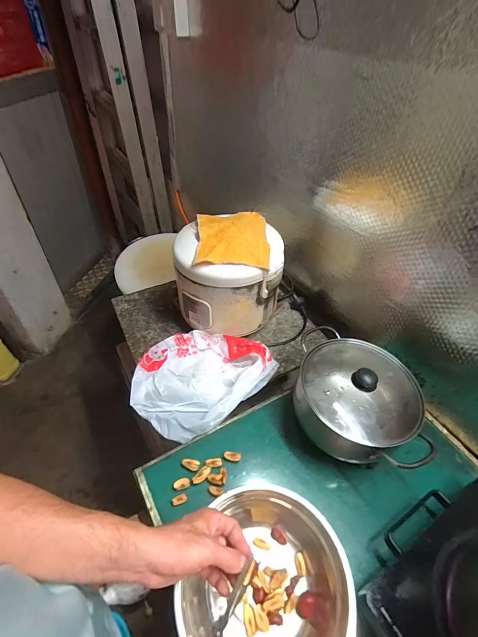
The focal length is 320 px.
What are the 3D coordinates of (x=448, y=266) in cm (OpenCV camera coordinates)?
(37.6, -9.3, 56.8)

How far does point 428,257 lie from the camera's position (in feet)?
1.957

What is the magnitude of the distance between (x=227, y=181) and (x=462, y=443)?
4.120 feet

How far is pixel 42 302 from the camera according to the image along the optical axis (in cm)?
163.0

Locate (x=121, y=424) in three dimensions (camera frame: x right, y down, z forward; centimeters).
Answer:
(-59.4, 53.9, 160.5)

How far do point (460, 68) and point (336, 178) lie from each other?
28.8 cm

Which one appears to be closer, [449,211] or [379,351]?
[449,211]

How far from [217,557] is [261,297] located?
0.500 meters

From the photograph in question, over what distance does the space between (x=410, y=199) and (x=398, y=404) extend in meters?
0.374

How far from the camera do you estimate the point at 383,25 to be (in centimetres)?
53.0

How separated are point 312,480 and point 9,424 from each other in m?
1.609

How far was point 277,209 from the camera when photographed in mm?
949

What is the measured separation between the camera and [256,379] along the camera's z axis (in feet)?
2.233

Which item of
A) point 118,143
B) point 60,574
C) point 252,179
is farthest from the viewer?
point 118,143

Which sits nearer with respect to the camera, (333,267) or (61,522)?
(61,522)

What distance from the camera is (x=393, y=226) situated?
0.635 metres

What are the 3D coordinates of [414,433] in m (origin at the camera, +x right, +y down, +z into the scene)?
(0.292, 0.190, 0.526)

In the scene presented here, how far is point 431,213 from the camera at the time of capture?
564 millimetres

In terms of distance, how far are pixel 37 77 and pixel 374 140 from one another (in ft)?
5.350

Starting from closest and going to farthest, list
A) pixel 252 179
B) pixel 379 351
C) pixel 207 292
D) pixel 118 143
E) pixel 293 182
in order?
pixel 379 351 < pixel 207 292 < pixel 293 182 < pixel 252 179 < pixel 118 143

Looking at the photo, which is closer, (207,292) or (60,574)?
(60,574)

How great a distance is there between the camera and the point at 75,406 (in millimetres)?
1612

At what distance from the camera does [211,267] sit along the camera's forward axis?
2.170ft
